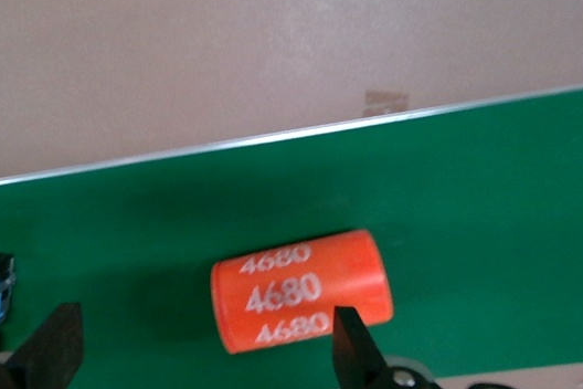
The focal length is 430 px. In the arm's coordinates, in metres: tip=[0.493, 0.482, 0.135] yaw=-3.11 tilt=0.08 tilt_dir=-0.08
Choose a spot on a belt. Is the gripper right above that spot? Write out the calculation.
Belt: at (182, 260)
Spot straight below the gripper: (226, 268)
Offset right in the picture ≈ -0.027 m
Offset up in the picture ≈ -0.003 m
Picture right, in the arm's axes = (cos(yaw), sin(yaw)) = (cos(-3.11), sin(-3.11)) = (-1.000, -0.032)
Picture up, in the arm's axes = (-sin(yaw), cos(yaw)) = (0.032, -1.000)
Move = offset right × picture right + offset up × picture up = -0.027 × (-1.000, -0.032) + (-0.003) × (0.032, -1.000) = (0.027, 0.004) m
Target = tip + move = (0.493, 0.482) + (0.027, 0.004) = (0.520, 0.486) m
Distance to move = √(0.027² + 0.004²) = 0.027 m
Lined up (within 0.02 m)? 0.027 ≥ 0.02, so no
